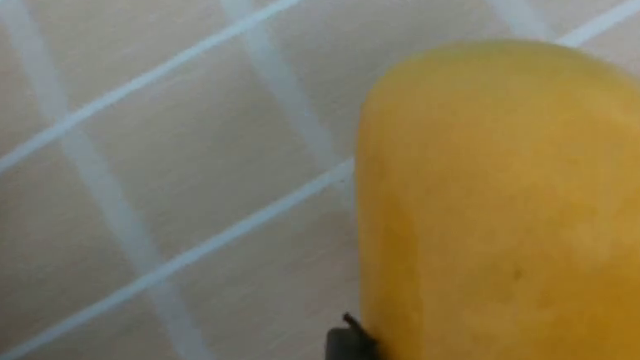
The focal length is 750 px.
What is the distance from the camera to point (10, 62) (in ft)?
0.625

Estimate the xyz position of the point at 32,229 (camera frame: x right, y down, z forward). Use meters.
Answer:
(-0.071, 0.012, 0.184)

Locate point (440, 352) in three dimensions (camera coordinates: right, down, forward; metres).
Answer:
(0.017, 0.024, 0.105)

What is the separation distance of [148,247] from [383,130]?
0.253 ft

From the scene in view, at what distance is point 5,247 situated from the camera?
0.605ft

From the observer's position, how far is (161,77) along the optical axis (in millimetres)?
182

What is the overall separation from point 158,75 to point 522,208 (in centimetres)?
10.6

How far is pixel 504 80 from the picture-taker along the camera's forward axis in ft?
0.387

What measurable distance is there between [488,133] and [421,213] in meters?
0.015

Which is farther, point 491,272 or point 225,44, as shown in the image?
point 225,44

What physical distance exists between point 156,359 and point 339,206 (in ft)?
0.184

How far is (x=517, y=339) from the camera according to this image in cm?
10.1

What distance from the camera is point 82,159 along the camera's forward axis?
0.183 m

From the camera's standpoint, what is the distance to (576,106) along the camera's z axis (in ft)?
0.368

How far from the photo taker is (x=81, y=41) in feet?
0.614

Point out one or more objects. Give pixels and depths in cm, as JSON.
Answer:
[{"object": "mango", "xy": [568, 264], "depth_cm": 10.2}]

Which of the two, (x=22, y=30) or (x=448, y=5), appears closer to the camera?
(x=448, y=5)

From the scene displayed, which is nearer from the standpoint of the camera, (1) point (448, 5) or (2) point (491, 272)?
(2) point (491, 272)
